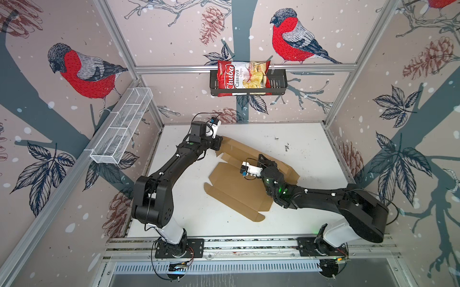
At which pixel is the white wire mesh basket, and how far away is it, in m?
(112, 148), 0.710 m
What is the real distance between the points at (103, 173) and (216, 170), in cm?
51.7
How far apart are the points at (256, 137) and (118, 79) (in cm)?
82.2
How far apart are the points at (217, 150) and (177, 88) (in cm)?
52.5
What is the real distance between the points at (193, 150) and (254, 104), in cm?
67.0
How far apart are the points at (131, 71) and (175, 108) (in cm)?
33.6
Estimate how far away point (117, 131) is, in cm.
77.3
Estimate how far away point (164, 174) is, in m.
0.500
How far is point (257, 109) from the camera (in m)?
1.208
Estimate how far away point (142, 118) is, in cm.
106.0
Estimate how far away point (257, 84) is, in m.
0.892
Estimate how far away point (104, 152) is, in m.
0.695
